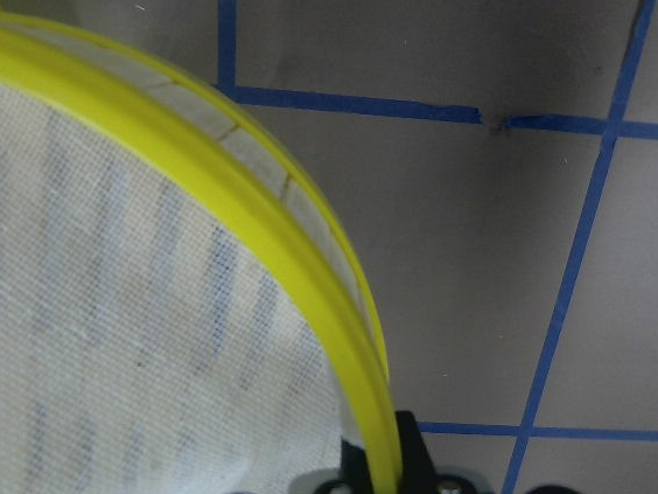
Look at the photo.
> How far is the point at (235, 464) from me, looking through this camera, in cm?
15.5
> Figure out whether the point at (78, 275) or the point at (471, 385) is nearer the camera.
point at (78, 275)
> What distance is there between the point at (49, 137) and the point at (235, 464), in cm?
9.9
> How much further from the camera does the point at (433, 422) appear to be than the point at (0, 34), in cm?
32.6
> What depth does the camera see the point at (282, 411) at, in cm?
14.8
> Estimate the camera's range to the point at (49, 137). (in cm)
12.5
